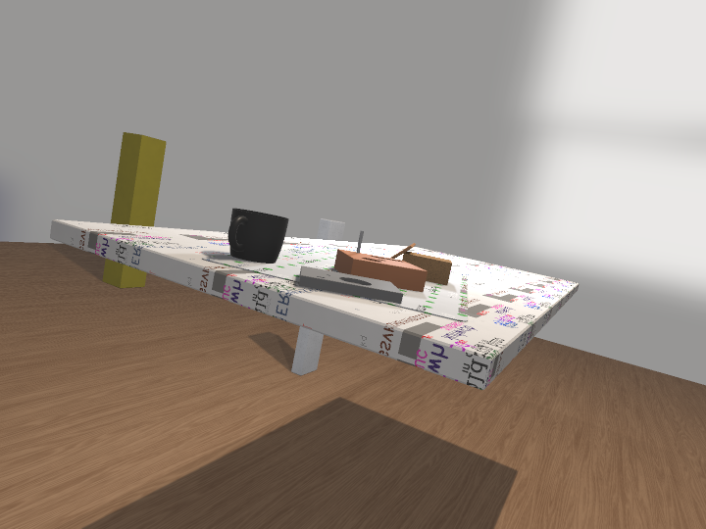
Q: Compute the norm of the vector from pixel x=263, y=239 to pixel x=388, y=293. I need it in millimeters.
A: 194 mm
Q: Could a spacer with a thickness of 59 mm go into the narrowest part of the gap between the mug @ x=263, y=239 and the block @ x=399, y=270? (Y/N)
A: Y
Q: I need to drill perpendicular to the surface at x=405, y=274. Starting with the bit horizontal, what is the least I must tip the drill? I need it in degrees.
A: 0 degrees
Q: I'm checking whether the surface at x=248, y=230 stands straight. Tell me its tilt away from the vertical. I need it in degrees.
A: 5 degrees
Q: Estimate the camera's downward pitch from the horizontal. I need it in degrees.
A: 6 degrees
